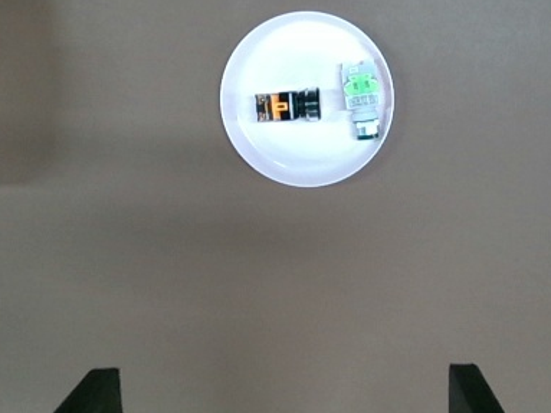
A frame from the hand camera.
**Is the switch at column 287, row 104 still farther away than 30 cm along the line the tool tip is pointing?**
yes

